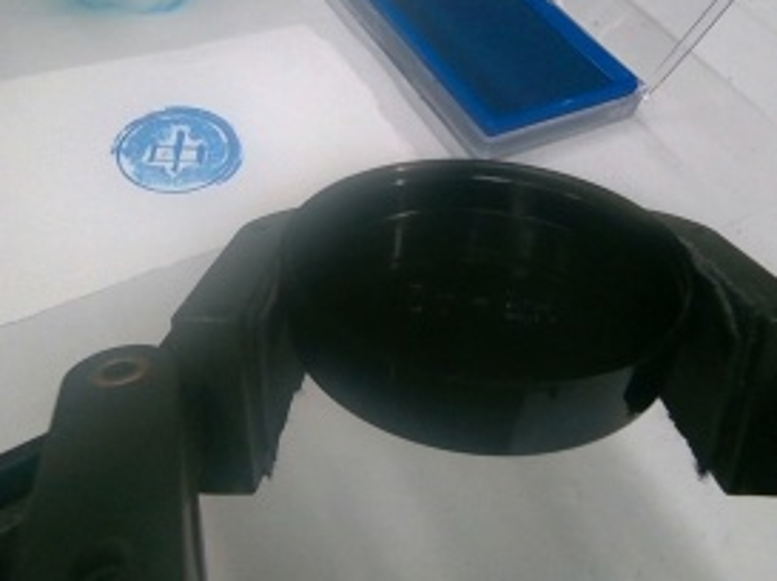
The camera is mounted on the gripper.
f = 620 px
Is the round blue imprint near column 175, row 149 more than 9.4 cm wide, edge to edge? no
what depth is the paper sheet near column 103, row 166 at 20.7 cm
